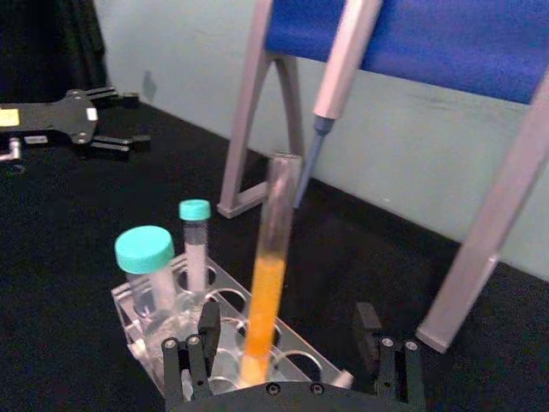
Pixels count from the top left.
In camera coordinates, the tube seen at <268, 283> has a depth of 211 millimetres.
From the viewpoint of this photo, the spot at pixel <410, 323> is 317 millimetres away.
Along the camera's viewing axis, the spot at pixel <261, 33> is 356 millimetres out.
